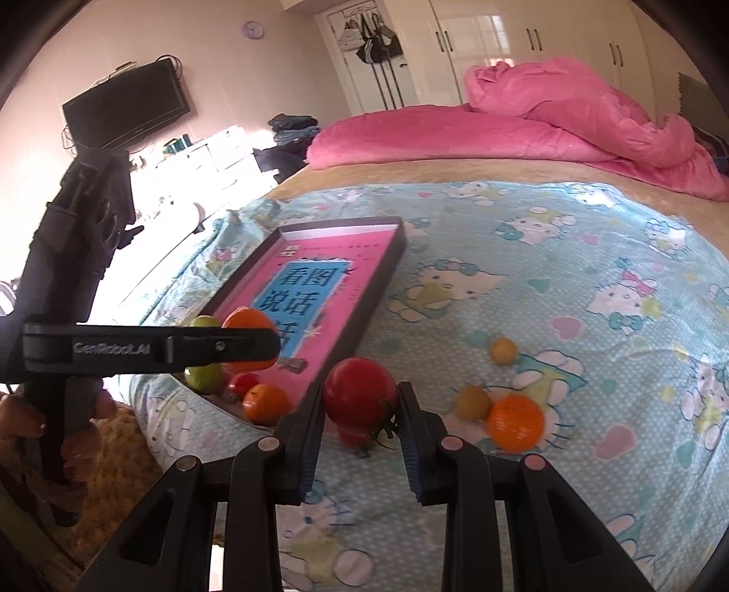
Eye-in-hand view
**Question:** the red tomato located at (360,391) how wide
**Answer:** 3.0 cm.

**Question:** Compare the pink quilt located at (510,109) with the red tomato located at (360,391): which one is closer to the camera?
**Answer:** The red tomato.

